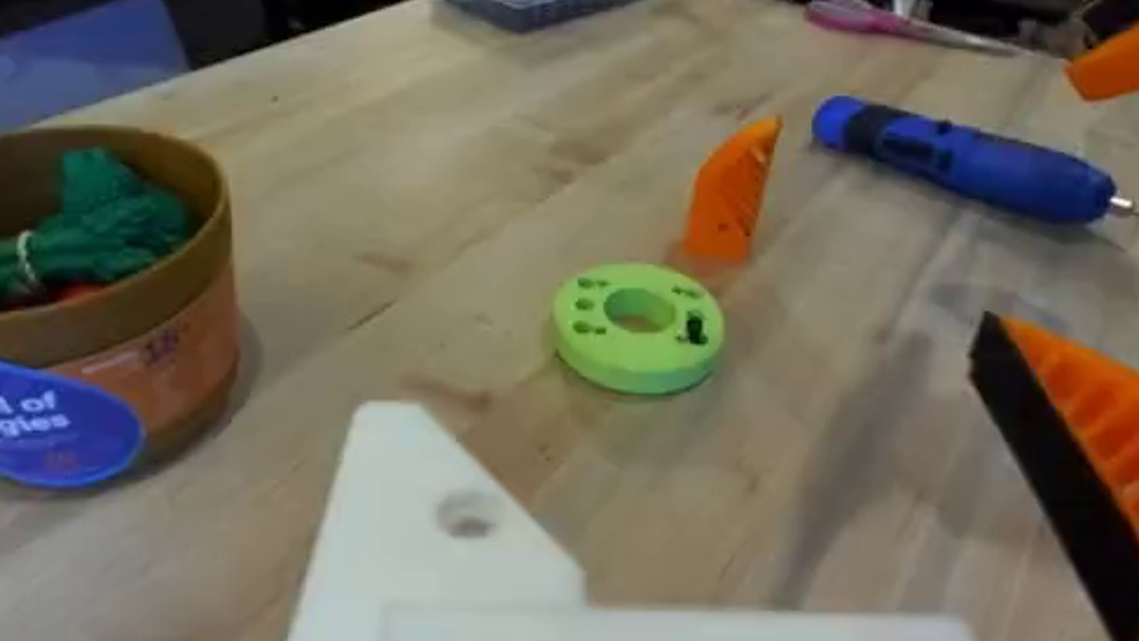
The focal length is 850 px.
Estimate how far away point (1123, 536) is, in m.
0.121
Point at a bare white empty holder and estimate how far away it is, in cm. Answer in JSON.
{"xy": [424, 560], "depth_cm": 10.0}
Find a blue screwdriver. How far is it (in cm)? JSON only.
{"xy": [962, 157], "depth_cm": 59.3}
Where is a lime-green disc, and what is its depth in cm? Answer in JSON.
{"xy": [637, 326], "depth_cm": 45.4}
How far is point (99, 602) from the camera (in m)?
0.305
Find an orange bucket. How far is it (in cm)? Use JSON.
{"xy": [40, 326], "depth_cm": 28.0}
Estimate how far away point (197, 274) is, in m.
0.322
